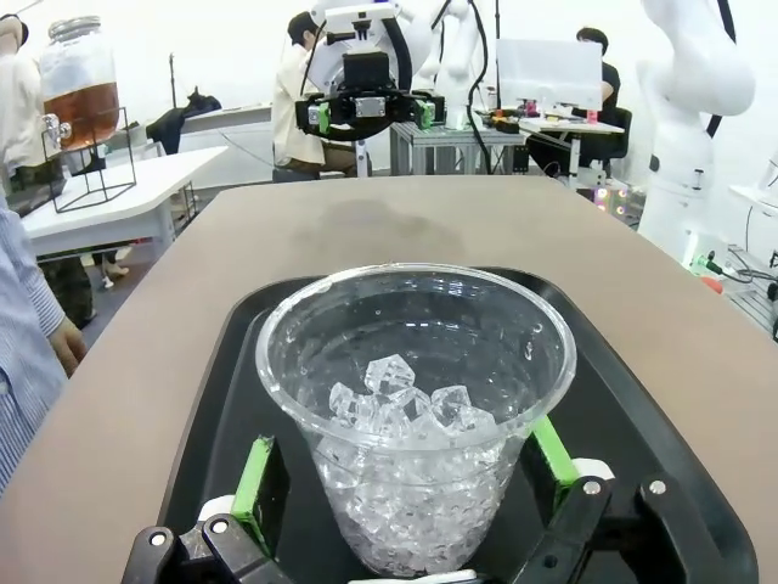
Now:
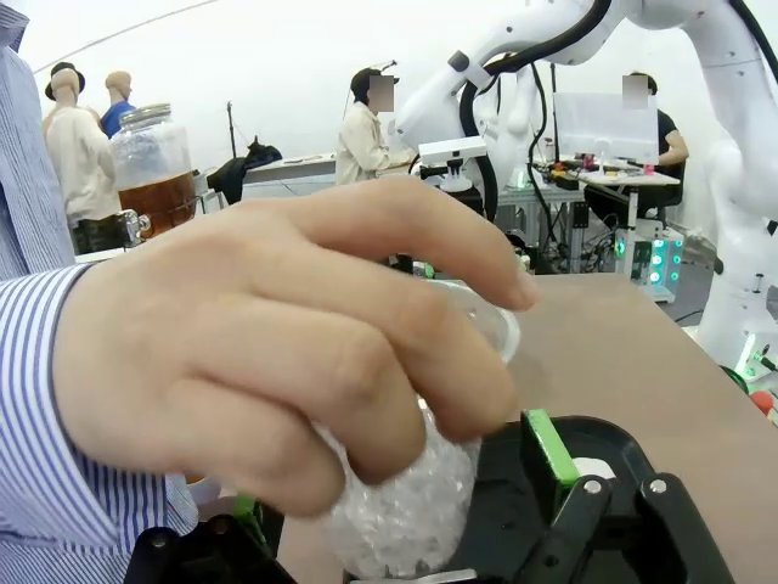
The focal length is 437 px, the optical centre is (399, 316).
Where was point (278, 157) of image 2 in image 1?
[218, 107]
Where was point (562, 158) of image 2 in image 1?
[503, 107]
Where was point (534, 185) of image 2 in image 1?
[473, 127]
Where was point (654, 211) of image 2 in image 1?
[598, 163]
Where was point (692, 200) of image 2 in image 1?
[638, 159]
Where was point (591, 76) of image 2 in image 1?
[539, 31]
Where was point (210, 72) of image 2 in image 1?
[153, 24]
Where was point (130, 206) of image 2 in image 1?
[53, 112]
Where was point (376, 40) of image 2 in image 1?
out of view
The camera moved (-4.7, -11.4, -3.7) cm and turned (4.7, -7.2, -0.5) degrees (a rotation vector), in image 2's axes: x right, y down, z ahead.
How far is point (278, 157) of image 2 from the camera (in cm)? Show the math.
Match in image 1: (218, 107)
Lens distortion: too large to triangulate
Estimated depth: about 337.8 cm
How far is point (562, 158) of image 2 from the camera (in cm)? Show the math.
Match in image 1: (503, 107)
Lens distortion: too large to triangulate
Estimated depth: about 256.6 cm
